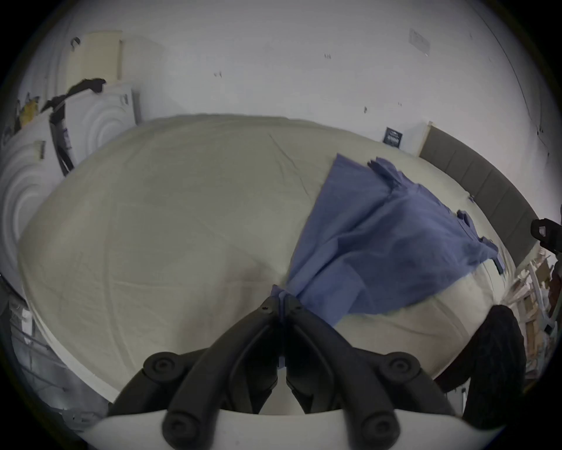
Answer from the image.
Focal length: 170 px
Report the depth value at pixel (234,318).
14.7 cm.
does the camera sit more than 200 cm from pixel (393,123)
Reply YES or NO.
NO.
Camera-to-pixel (239,335) range?
6.3 cm.
Checking: how far is pixel (391,330) from my camera right now?
14.5 cm.
the depth at pixel (272,317)?
8.1 cm.
For this image, determine the depth of pixel (353,185).
33.1 cm.
depth from camera for pixel (236,260)
19.1 cm.
